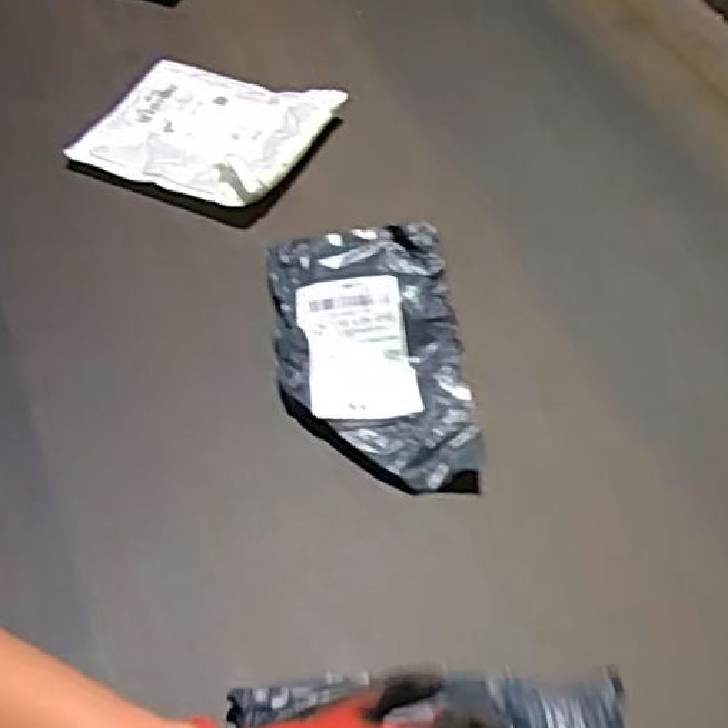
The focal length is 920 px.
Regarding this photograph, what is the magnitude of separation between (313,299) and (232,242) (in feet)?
0.34

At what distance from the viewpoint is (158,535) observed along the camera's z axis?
0.64 meters

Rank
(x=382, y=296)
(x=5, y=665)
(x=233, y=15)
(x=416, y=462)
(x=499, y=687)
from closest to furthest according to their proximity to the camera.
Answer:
(x=5, y=665), (x=499, y=687), (x=416, y=462), (x=382, y=296), (x=233, y=15)

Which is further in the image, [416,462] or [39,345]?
[39,345]

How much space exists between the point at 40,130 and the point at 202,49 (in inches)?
7.18

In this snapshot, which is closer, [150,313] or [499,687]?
[499,687]

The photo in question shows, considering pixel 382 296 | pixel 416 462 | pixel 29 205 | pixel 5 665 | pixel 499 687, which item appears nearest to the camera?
pixel 5 665

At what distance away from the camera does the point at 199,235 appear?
0.75 m

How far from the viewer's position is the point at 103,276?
29.42 inches

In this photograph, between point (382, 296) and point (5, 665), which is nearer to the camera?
point (5, 665)

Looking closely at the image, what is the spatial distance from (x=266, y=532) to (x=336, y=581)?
2.32 inches

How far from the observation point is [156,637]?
24.35 inches

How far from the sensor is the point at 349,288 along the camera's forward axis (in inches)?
27.05

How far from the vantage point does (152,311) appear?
730 millimetres

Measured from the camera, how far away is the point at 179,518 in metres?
0.65

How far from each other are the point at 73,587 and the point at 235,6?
2.367ft

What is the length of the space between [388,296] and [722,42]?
63.3cm

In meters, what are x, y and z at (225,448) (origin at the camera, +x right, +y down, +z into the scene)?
(-0.101, 0.061, 0.666)

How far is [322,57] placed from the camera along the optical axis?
114.8 centimetres

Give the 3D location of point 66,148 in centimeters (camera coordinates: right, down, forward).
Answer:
(-24.6, -17.9, 76.3)

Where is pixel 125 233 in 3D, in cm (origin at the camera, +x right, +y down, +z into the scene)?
(-19.7, -10.7, 75.9)

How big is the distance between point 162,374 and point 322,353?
0.442 feet

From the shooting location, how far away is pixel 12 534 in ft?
2.11
